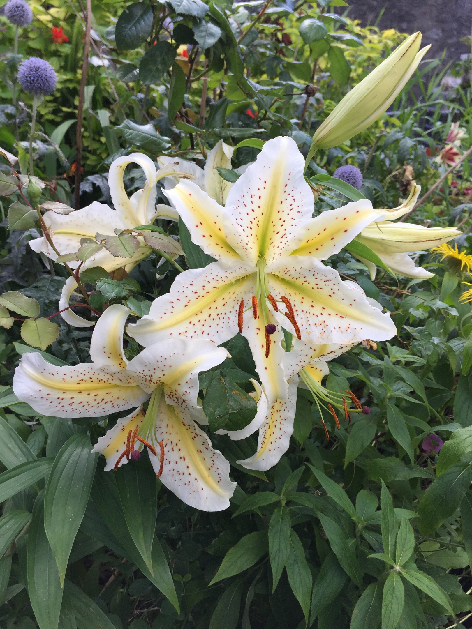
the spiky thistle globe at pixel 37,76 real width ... 0.045 meters.
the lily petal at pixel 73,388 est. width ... 0.037 meters.
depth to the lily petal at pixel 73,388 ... 0.450 meters.
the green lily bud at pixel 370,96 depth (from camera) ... 0.483 meters.
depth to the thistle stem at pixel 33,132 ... 0.697 meters.
